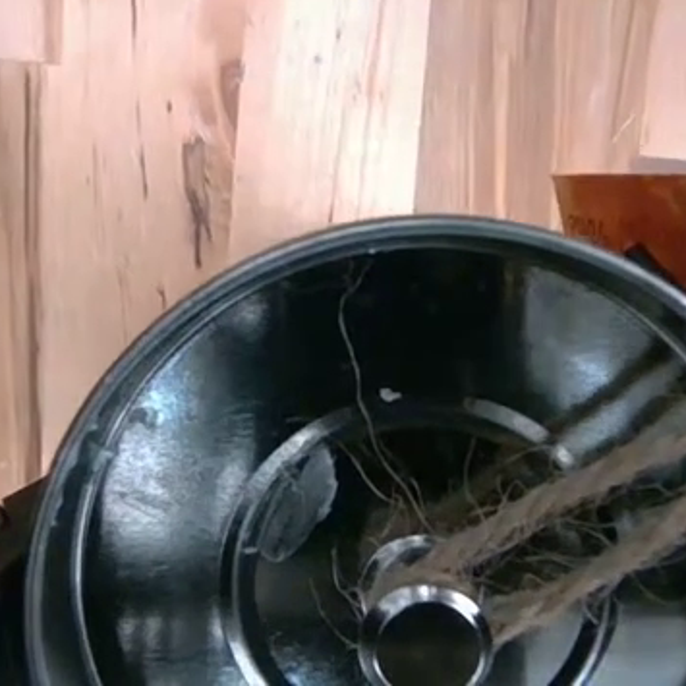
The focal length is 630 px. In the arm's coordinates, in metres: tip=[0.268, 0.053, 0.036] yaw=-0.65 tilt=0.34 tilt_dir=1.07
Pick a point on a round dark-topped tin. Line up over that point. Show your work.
Round dark-topped tin: at (428, 476)
Going straight down, the gripper lands at: (402, 445)
Error right in the picture ≈ 0.001 m
Error up in the picture ≈ 0.004 m
Picture right, in the arm's axes = (cos(yaw), sin(yaw)) = (cos(-0.65), sin(-0.65)) = (0.796, -0.605)
Picture up, in the arm's axes = (-sin(yaw), cos(yaw)) = (0.605, 0.796)
Move = error right * picture right + error up * picture up = 0.001 * (0.796, -0.605) + 0.004 * (0.605, 0.796) = (0.003, 0.003) m
Target = tip + move = (0.268, 0.053) + (0.003, 0.003) = (0.271, 0.056) m
Distance to move = sqrt(0.003^2 + 0.003^2) = 0.004 m
Lined up before moving (within 0.02 m)? 0.004 < 0.02, so yes
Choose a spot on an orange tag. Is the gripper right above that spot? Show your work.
Orange tag: at (679, 230)
Going straight down, the gripper lands at: (402, 445)
Error right in the picture ≈ 0.035 m
Error up in the picture ≈ 0.034 m
Picture right, in the arm's axes = (cos(yaw), sin(yaw)) = (cos(-0.65), sin(-0.65)) = (0.796, -0.605)
Picture up, in the arm's axes = (-sin(yaw), cos(yaw)) = (0.605, 0.796)
Move = error right * picture right + error up * picture up = 0.035 * (0.796, -0.605) + 0.034 * (0.605, 0.796) = (0.048, 0.006) m
Target = tip + move = (0.268, 0.053) + (0.048, 0.006) = (0.316, 0.059) m
Distance to move = sqrt(0.048^2 + 0.006^2) = 0.048 m
Lined up (within 0.02 m)? 0.048 >= 0.02, so no
